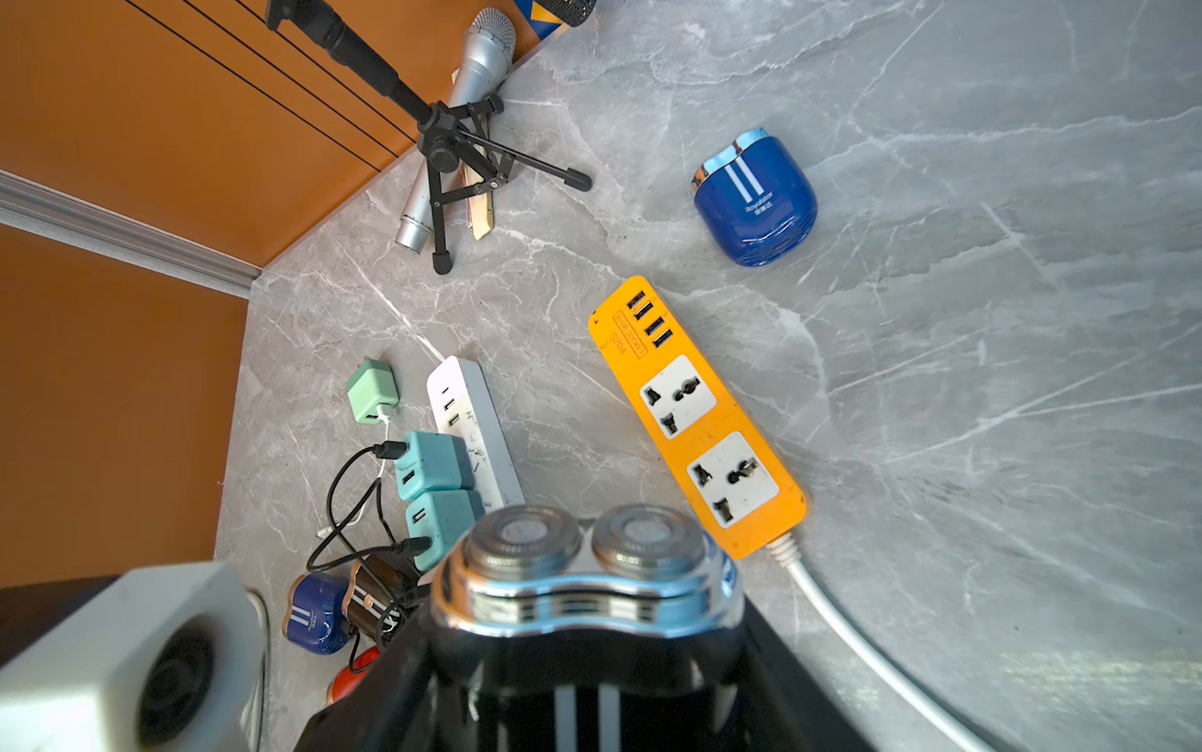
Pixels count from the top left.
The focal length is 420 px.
(1) How wide is the green charger, so I know how far to open the claw?
Solution: Side to side, the width of the green charger is about 4.9 cm.
(2) Set the gripper width for the teal chargers: how wide is it?
Solution: The real-world width of the teal chargers is close to 4.9 cm.
(3) Tell me how far into the scene the electric shaver at pixel (586, 587) sits, measured from the camera.
Solution: From the lens, the electric shaver at pixel (586, 587) is about 6.4 cm away.
(4) Camera-to-green charger range?
Solution: Relative to the camera, the green charger sits at a depth of 40.0 cm.
(5) The teal chargers vs the orange power strip at pixel (699, 418), which is nearer the lens?
Solution: The teal chargers and the orange power strip at pixel (699, 418) differ in depth, and the closer of them is the orange power strip.
(6) Hey, which is nearer the camera, the blue shaver at pixel (755, 195) or the white power strip at pixel (467, 424)?
Solution: Depth-wise, of the blue shaver at pixel (755, 195) and the white power strip at pixel (467, 424), the nearer is the blue shaver.
